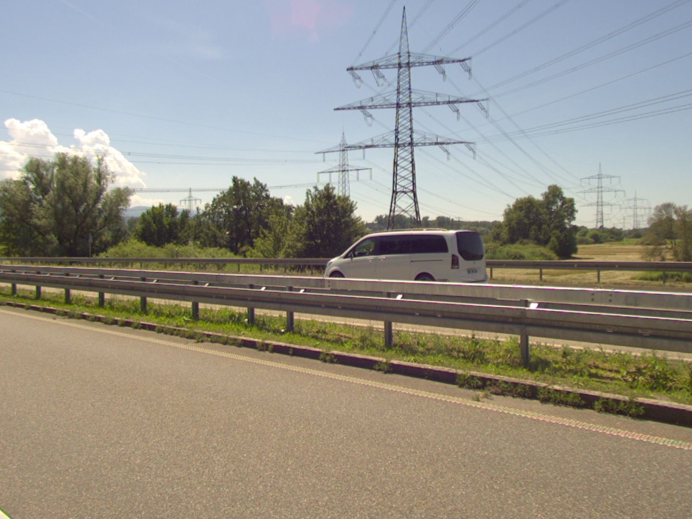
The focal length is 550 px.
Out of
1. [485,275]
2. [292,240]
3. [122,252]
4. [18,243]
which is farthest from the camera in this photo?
[18,243]

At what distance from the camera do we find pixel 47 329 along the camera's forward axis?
10490 mm

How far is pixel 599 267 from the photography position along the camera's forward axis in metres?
19.0

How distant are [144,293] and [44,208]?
222 ft

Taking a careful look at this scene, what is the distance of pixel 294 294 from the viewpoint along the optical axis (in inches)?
335

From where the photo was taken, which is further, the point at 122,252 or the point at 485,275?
the point at 122,252

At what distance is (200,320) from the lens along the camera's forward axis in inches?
404

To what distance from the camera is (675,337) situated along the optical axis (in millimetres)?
5284

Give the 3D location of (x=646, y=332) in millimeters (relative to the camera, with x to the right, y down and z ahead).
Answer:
(2948, 690, 5466)

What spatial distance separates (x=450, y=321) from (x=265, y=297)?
3.35 metres

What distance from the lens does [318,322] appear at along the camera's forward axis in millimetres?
9704

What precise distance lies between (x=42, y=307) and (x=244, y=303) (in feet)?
24.5

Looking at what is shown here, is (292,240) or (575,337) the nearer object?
(575,337)

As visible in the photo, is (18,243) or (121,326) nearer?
(121,326)

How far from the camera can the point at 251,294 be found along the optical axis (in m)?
9.14

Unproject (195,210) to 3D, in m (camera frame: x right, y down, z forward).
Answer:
(-20.29, -6.39, 73.28)

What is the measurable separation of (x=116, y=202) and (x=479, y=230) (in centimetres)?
7131

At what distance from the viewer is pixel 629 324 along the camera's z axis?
5.49 meters

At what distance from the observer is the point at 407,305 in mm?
7166

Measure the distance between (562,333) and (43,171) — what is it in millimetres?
81358

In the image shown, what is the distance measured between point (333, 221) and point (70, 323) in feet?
100

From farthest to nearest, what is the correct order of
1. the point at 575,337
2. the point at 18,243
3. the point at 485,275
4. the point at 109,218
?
the point at 109,218, the point at 18,243, the point at 485,275, the point at 575,337

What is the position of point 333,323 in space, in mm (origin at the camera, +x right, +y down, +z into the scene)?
(-235, 1114, 9858)
